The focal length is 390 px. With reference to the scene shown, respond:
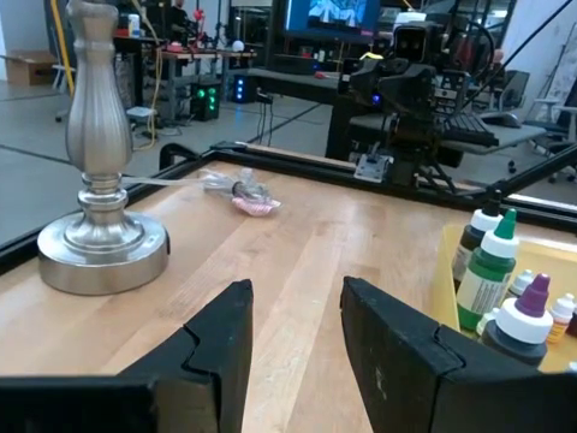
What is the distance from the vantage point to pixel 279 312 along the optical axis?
36.9 centimetres

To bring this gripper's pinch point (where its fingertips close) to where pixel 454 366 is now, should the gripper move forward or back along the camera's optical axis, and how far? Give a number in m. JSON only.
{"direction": "back", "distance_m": 0.049}

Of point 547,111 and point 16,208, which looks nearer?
point 16,208

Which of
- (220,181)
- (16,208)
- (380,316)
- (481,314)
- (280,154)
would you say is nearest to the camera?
(380,316)

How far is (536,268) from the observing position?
43.2cm

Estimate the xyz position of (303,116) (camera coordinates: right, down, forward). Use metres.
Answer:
(0.177, -1.239, 4.851)

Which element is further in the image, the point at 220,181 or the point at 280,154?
the point at 280,154

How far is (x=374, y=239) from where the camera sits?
1.781ft

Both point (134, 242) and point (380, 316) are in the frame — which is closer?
point (380, 316)

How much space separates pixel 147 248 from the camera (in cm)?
38.1

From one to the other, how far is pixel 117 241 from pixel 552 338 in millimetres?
428

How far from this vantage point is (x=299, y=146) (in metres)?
3.55

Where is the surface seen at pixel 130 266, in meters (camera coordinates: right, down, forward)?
(-0.150, 0.047, 0.358)

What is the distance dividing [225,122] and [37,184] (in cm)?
280.7

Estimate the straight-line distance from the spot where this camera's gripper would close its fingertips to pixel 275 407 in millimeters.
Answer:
198

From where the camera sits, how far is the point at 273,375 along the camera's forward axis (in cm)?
29.7

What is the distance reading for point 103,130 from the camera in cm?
32.7

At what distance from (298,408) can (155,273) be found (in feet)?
0.66

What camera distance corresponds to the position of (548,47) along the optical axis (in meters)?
4.85

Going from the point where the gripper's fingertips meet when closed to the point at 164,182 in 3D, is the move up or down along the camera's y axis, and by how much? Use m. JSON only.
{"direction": "up", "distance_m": 0.073}

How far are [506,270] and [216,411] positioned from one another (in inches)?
13.89

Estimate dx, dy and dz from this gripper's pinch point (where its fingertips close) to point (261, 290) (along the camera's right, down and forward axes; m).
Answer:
(-0.030, 0.055, 0.286)

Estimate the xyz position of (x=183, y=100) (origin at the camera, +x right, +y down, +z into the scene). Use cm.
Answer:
(-132.3, -145.5, 480.0)

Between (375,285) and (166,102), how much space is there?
182.82 inches

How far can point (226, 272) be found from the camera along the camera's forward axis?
1.369 ft

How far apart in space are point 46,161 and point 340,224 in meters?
3.10

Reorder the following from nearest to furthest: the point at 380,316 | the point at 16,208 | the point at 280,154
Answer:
the point at 380,316, the point at 280,154, the point at 16,208
